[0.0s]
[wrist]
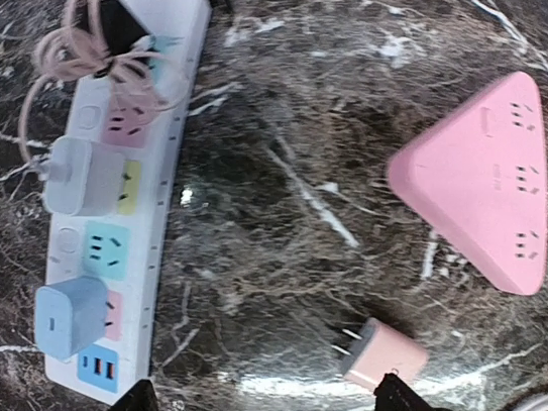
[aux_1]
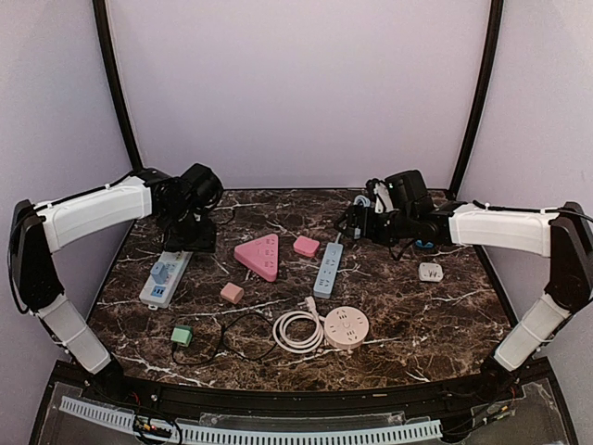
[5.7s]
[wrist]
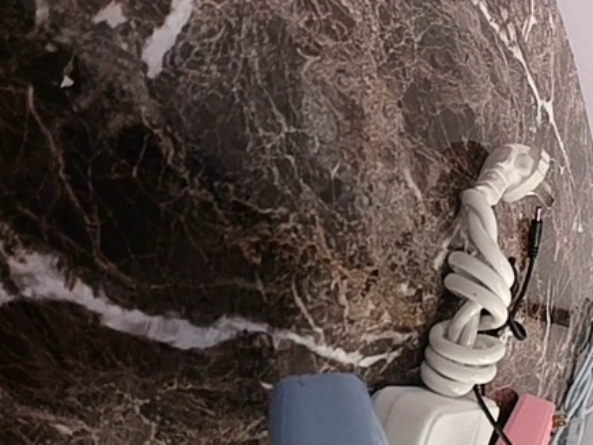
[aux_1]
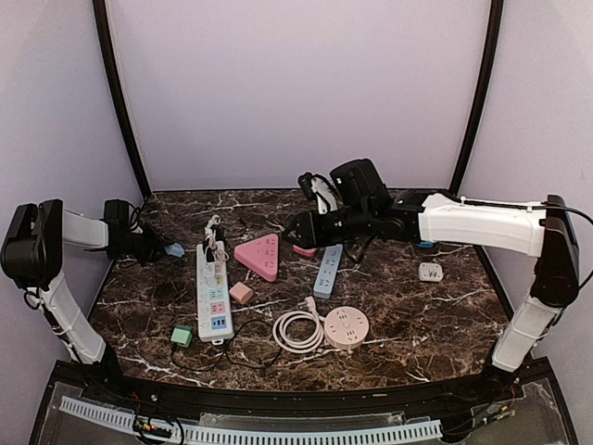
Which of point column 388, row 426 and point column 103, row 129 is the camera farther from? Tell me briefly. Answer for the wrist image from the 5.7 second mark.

Point column 388, row 426 is farther.

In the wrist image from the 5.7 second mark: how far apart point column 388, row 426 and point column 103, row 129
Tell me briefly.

roughly 138 millimetres

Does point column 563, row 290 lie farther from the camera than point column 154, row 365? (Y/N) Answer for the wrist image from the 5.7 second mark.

Y.

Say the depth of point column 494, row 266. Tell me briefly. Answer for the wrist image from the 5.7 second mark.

The camera is 180 millimetres from point column 494, row 266.

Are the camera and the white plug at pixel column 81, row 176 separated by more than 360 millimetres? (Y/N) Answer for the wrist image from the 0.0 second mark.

N.

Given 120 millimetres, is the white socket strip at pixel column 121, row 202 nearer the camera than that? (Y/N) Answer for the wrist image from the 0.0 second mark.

N.

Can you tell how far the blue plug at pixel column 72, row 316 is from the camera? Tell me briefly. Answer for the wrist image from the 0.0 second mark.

Looks like 160 millimetres.

